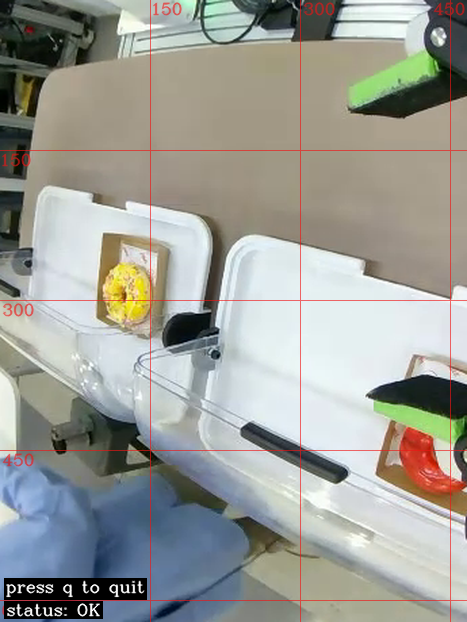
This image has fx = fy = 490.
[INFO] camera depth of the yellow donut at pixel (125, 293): 73.7 cm
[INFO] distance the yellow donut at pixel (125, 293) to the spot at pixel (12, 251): 30.7 cm
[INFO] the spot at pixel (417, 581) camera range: 47.9 cm
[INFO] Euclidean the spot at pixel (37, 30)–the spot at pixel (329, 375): 235.3 cm
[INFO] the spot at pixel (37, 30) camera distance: 202.9 cm
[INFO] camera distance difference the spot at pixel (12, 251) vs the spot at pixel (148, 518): 15.9 cm
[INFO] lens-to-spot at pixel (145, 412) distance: 49.1 cm
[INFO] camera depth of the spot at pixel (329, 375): 55.4 cm
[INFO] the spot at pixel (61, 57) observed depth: 216.3 cm
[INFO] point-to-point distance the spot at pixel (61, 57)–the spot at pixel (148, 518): 229.6 cm
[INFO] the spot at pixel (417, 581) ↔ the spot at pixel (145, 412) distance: 36.8 cm
